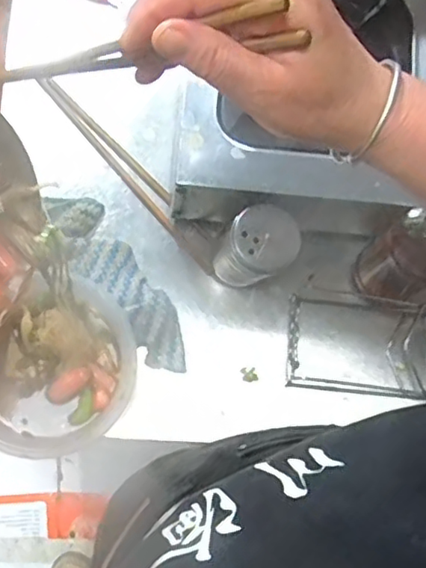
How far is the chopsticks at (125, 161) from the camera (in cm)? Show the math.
Opposite edges: (37, 79), (214, 271)
Physical size: about 29.5 cm
Size in pixels = sqrt((214 - 37)^2 + (271 - 79)^2) = 261 px
Focal length: about 600 px
Depth = focal length * physical size / size in pixels = 600 * 29.5 / 261 = 67.8 cm
